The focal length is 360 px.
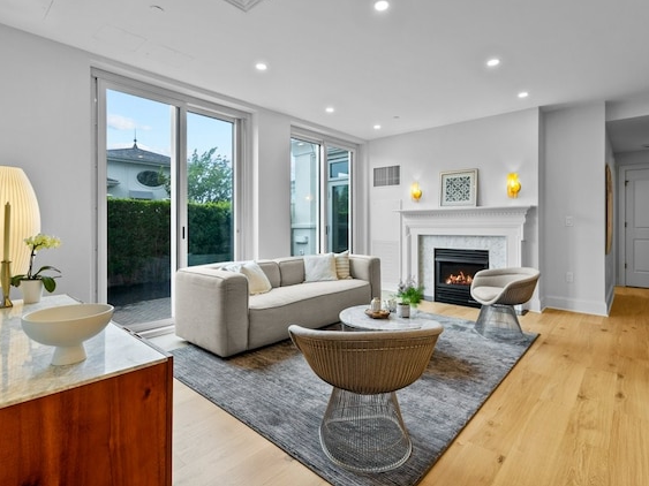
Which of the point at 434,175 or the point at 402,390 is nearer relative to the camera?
the point at 402,390

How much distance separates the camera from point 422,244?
5.44 m

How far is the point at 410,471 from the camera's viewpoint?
1.61 metres

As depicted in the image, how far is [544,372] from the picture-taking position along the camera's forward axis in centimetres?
265

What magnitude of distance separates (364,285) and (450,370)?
1.66m

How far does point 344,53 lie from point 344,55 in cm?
4

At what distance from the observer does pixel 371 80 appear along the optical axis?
11.9 ft

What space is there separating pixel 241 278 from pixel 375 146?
13.1 feet

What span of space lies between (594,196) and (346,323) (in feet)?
11.8

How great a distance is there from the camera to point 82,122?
3.12 meters

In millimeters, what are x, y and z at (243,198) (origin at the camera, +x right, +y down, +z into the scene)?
(-1005, -556, 4543)

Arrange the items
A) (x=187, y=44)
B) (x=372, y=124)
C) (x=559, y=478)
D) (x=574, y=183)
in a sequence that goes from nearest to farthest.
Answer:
(x=559, y=478) → (x=187, y=44) → (x=574, y=183) → (x=372, y=124)

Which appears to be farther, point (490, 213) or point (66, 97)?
point (490, 213)

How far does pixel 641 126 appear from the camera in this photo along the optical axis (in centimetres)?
448

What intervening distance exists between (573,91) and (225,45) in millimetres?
3631

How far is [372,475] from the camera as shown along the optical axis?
160 centimetres

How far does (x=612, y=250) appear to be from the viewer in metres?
5.49

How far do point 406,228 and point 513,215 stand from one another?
5.10ft

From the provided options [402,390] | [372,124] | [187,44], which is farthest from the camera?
[372,124]

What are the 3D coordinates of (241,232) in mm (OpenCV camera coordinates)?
(-1032, -137, 4538)

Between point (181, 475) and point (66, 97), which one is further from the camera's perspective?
point (66, 97)

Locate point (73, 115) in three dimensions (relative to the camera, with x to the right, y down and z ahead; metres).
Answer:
(-2.08, -1.06, 3.06)

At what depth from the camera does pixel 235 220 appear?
177 inches
